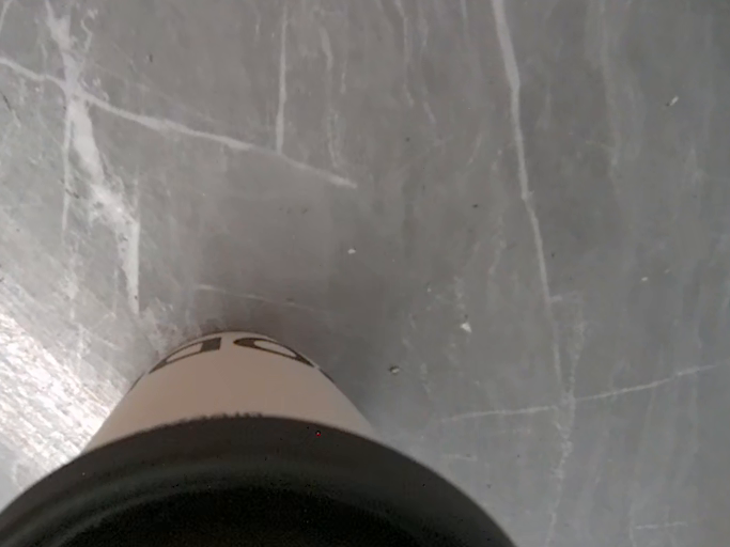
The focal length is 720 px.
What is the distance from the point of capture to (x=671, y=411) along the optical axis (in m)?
0.211

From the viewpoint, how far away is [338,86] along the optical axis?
18.2cm

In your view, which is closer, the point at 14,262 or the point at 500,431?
the point at 14,262

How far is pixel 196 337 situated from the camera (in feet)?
0.605

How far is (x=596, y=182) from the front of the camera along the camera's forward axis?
0.197 meters

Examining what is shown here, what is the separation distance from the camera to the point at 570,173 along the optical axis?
0.641ft

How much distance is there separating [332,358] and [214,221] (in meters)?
0.046

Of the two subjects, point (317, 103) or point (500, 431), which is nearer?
point (317, 103)

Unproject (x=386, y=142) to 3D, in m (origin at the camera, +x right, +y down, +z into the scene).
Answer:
(0.004, -0.029, 0.186)

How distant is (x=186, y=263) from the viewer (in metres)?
0.181

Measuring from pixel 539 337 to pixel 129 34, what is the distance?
126 mm

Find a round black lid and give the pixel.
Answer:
[239,521]

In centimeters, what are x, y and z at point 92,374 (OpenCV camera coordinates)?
(-7.3, 2.5, 18.0)

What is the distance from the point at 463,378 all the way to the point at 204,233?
0.255ft

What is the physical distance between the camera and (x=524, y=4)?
0.614 ft

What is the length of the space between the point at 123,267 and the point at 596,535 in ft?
0.494

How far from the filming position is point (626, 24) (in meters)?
0.192
